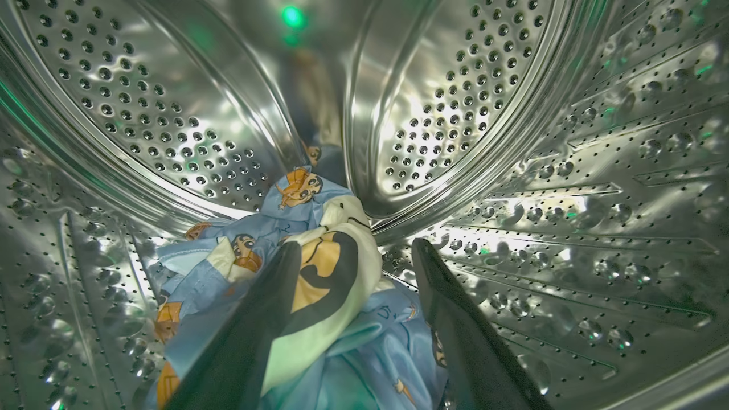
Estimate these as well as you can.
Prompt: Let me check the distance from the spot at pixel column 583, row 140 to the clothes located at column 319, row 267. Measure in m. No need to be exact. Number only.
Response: 0.23

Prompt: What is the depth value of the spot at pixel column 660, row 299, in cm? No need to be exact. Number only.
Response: 16

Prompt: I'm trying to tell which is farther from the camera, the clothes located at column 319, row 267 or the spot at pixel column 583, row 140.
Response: spot at pixel column 583, row 140

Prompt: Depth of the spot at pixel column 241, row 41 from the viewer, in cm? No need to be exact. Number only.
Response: 22

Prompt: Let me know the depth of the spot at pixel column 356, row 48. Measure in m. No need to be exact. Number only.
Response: 0.23

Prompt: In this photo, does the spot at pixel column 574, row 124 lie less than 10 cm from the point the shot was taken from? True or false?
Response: False

